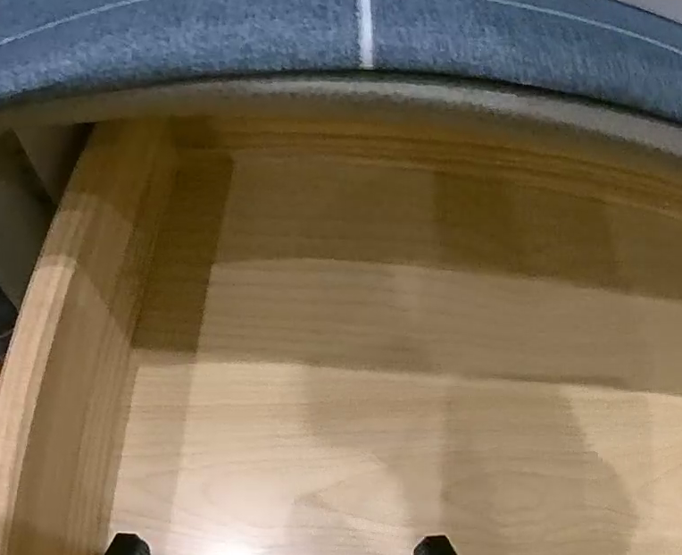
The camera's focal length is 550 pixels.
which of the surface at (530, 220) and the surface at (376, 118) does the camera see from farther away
the surface at (530, 220)
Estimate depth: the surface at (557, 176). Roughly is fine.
~296 mm
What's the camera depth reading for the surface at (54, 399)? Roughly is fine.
~151 mm
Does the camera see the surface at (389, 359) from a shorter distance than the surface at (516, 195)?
yes
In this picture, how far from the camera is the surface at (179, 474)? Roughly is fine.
~198 mm
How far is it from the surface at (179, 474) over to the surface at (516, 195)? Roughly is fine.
~224 mm
